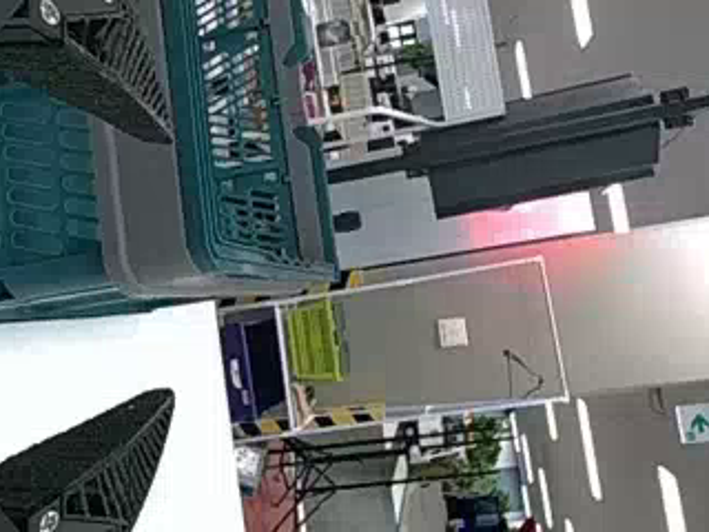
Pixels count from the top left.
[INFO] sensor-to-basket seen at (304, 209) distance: 54 cm
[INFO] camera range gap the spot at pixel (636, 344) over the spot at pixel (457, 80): 50 cm
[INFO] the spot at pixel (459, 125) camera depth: 155 cm
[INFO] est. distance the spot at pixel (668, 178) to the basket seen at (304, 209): 322 cm
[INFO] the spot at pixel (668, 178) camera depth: 297 cm
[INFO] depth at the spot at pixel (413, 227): 223 cm
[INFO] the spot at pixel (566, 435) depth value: 390 cm
